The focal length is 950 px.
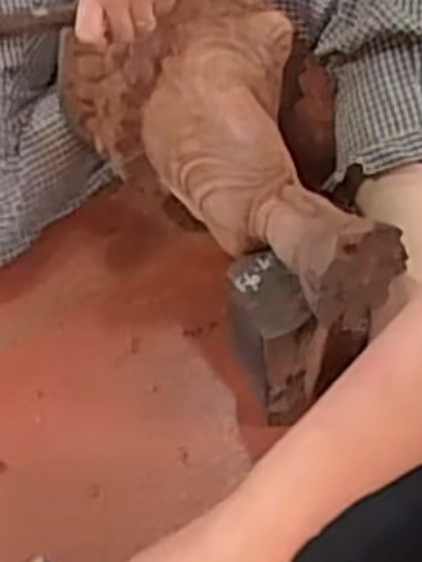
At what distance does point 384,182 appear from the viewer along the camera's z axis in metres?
0.84

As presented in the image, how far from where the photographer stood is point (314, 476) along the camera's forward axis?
455 millimetres

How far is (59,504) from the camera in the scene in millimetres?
807

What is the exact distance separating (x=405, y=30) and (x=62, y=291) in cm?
41.4

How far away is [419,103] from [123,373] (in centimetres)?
36.2

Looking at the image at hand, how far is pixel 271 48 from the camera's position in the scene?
83.4 centimetres

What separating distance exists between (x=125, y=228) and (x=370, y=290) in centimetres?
34.2

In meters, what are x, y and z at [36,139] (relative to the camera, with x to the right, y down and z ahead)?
(-0.167, -0.138, 0.939)

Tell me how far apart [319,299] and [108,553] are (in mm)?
266

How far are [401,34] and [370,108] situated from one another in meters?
0.07

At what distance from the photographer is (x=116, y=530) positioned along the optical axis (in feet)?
2.57

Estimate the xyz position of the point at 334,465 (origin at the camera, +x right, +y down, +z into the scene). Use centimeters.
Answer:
(6.0, 8.8, 45.6)

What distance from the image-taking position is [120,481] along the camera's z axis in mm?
813

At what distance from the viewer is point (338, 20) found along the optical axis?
87.8 cm

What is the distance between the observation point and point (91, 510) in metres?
0.80

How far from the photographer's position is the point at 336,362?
87.0cm

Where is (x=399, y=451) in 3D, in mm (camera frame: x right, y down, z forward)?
(92, 83, 461)

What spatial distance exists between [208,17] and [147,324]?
28.9 cm
